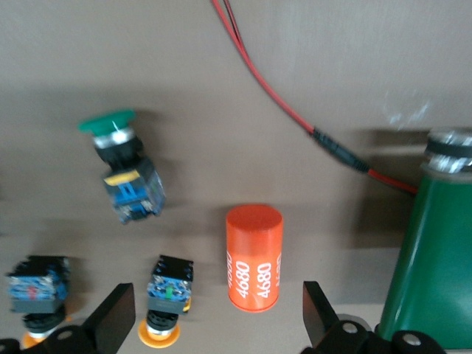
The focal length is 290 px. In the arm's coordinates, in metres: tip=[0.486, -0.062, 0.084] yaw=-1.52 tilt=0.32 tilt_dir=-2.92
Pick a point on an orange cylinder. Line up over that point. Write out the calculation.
Orange cylinder: at (254, 225)
Where the gripper would land: (220, 208)
Error right in the picture: about 0.026 m
Error up in the picture: about 0.004 m
Picture right, in the arm's axes = (cos(yaw), sin(yaw)) = (cos(-1.52), sin(-1.52)) = (0.051, -0.999)
Picture up, in the arm's axes = (-sin(yaw), cos(yaw)) = (0.999, 0.051)
Move = error right * picture right + error up * picture up = 0.026 * (0.051, -0.999) + 0.004 * (0.999, 0.051) = (0.005, -0.026) m
Target = tip + move = (0.486, -0.062) + (0.005, -0.026) = (0.491, -0.088) m
Length of the move = sqrt(0.005^2 + (-0.026)^2) = 0.026 m
Lined up to begin with (within 0.02 m)? 0.026 >= 0.02, so no
